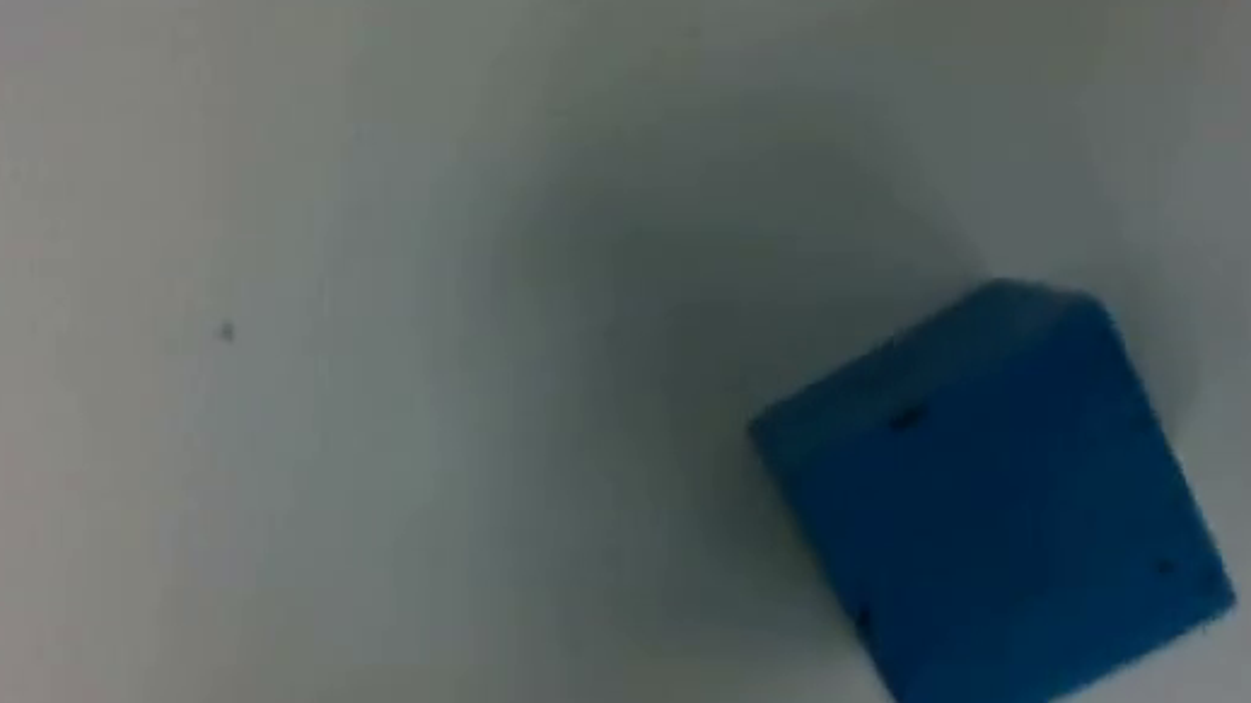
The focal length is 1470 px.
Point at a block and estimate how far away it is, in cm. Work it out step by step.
Position in the image: (988, 510)
Edges: (835, 591), (1157, 421)
Span in the image = √((1157 − 835)² + (591 − 421)²) = 364 px
Real span ≈ 4.9 cm
Distance = focal length × real span / span in the image = 1470 × 4.9 / 364 = 19.8 cm
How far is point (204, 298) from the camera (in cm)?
24.2
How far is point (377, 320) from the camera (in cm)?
24.4
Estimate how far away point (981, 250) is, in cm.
24.5
